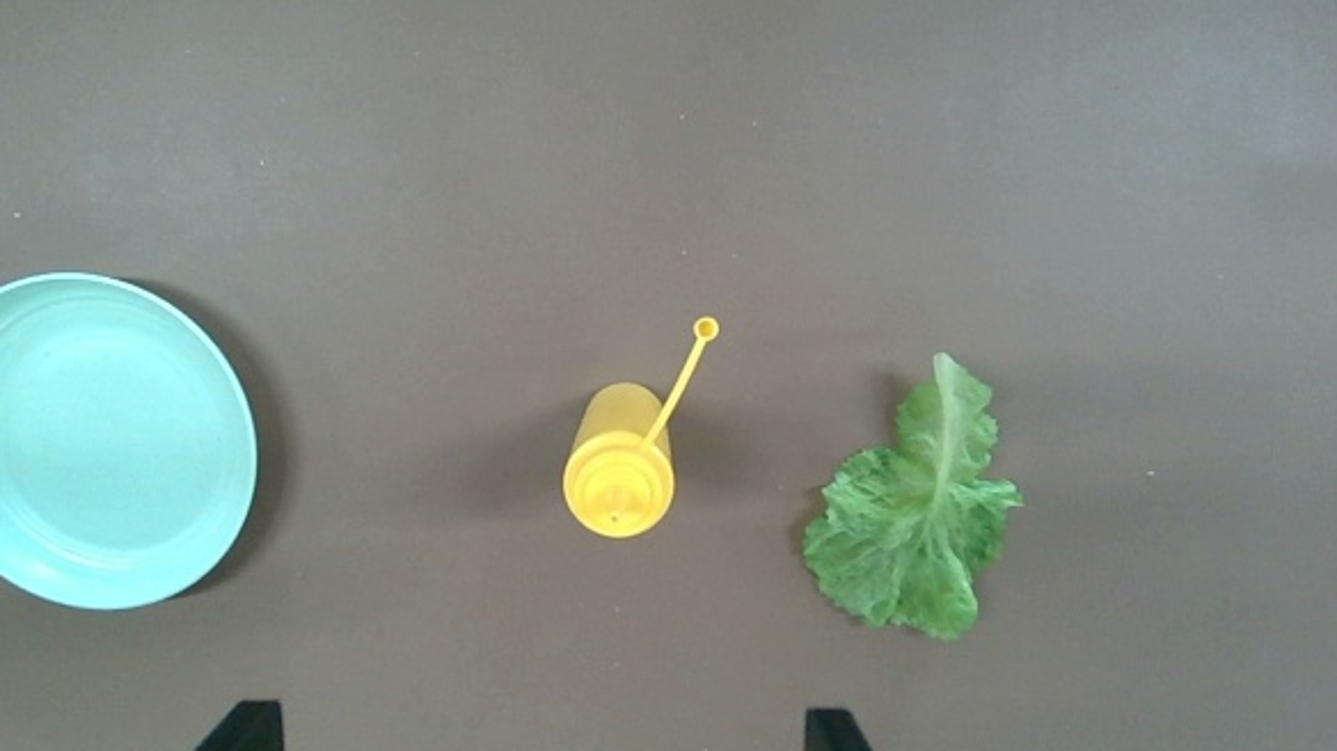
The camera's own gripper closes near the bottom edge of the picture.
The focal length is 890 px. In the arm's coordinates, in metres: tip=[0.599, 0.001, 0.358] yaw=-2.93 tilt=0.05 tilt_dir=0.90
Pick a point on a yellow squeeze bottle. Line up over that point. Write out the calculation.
Yellow squeeze bottle: pixel (616, 475)
Where the gripper would land: (598, 473)
Offset right in the picture ≈ 0.008 m
Offset up in the picture ≈ -0.001 m
Picture right, in the arm's axes = (cos(yaw), sin(yaw)) = (cos(-2.93), sin(-2.93)) = (-0.978, -0.210)
Picture up, in the arm's axes = (-sin(yaw), cos(yaw)) = (0.210, -0.978)
Move = offset right × picture right + offset up × picture up = 0.008 × (-0.978, -0.210) + (-0.001) × (0.210, -0.978) = (-0.008, -0.001) m
Target = tip + move = (0.599, 0.001) + (-0.008, -0.001) = (0.591, 0.000) m
Distance to move = √((-0.008)² + (-0.001)²) = 0.008 m
Lined up to begin with (within 0.02 m)? 0.008 < 0.02, so yes
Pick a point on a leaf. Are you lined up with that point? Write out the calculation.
Leaf: pixel (903, 539)
Where the gripper would land: (598, 473)
Offset right in the picture ≈ 0.169 m
Offset up in the picture ≈ -0.072 m
Picture right, in the arm's axes = (cos(yaw), sin(yaw)) = (cos(-2.93), sin(-2.93)) = (-0.978, -0.210)
Picture up, in the arm's axes = (-sin(yaw), cos(yaw)) = (0.210, -0.978)
Move = offset right × picture right + offset up × picture up = 0.169 × (-0.978, -0.210) + (-0.072) × (0.210, -0.978) = (-0.180, 0.035) m
Target = tip + move = (0.599, 0.001) + (-0.180, 0.035) = (0.419, 0.036) m
Distance to move = √((-0.180)² + 0.035²) = 0.183 m
Lined up (within 0.02 m)? 0.183 ≥ 0.02, so no
